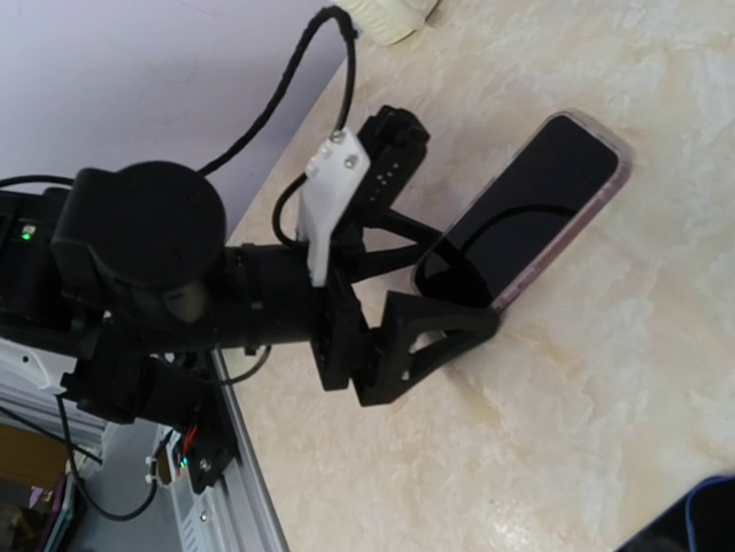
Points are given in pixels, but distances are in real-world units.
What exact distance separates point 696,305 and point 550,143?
0.141 metres

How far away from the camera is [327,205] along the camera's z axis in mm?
283

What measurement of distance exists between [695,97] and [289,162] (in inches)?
17.65

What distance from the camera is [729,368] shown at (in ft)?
0.745

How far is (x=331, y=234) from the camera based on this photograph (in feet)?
1.065

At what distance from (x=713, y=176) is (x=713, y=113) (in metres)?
0.039

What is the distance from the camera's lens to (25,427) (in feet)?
2.367

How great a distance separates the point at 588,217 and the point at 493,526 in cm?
17.4

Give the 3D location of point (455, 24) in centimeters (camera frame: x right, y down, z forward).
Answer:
(8.4, -22.4, 49.5)

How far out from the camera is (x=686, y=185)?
0.900 feet

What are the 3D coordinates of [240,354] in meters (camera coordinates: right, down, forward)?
(-0.119, 0.077, 0.569)

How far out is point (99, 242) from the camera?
22.0 cm

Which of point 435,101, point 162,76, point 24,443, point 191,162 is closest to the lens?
point 435,101

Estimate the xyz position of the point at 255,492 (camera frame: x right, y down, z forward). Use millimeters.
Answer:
(-87, 176, 458)

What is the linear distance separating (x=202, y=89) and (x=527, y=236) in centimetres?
46.1

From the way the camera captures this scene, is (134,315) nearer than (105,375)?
Yes

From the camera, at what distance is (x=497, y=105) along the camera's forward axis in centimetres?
41.1

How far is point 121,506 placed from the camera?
65.5cm

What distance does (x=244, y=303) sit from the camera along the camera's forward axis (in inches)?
11.75

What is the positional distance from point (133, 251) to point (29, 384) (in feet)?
2.175

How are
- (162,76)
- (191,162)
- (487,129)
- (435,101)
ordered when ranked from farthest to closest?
(191,162), (162,76), (435,101), (487,129)

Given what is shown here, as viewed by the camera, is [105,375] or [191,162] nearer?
[105,375]

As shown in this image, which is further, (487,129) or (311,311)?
(487,129)
